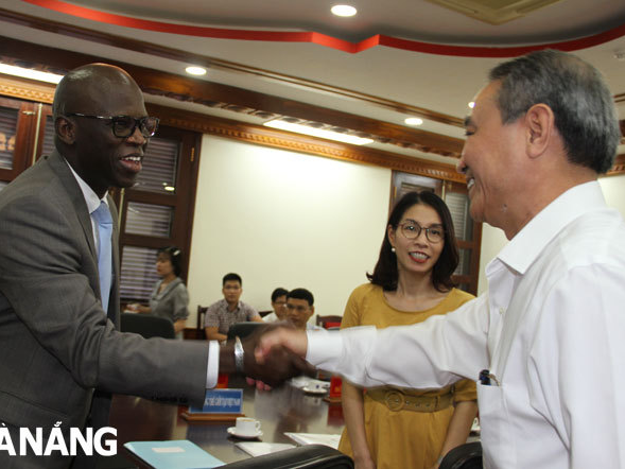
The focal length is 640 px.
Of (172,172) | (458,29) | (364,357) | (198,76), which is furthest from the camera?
(172,172)

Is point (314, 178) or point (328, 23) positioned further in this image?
point (314, 178)

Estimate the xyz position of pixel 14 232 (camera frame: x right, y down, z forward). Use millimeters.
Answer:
(-703, -4, 1494)

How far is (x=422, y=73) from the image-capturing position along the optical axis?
16.9ft

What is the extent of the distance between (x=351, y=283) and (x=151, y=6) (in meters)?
4.64

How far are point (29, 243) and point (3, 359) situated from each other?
0.28m

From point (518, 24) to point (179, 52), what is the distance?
2.60m

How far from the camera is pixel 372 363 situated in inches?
66.9

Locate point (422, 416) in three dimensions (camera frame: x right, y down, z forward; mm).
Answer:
(381, 628, 2199)

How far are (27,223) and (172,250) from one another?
4815mm

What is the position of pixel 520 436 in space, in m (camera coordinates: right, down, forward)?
(0.34, 0.33, 1.03)

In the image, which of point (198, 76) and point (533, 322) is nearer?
point (533, 322)

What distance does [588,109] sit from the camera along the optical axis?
117 centimetres

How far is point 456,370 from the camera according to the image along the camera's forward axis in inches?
64.3

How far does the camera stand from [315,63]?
5106 mm

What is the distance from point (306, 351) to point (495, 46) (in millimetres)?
3734

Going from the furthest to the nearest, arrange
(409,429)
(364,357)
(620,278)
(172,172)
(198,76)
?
(172,172) → (198,76) → (409,429) → (364,357) → (620,278)

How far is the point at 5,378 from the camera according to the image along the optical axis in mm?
1487

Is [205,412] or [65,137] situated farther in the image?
[205,412]

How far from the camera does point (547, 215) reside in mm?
1166

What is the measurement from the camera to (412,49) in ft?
15.0

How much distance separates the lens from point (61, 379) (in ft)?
5.01

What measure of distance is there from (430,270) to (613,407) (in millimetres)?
1647
